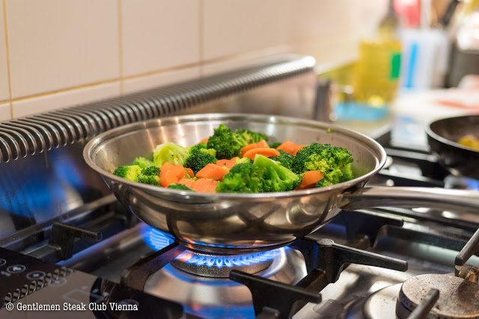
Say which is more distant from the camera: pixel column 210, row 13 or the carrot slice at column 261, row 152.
pixel column 210, row 13
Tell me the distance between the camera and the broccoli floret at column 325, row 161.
~764mm
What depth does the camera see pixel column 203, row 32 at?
~1193mm
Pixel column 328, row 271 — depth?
~770mm
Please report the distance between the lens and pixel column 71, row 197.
~873mm
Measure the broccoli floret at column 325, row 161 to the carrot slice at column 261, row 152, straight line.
~77mm
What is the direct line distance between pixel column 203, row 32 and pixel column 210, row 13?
~32mm
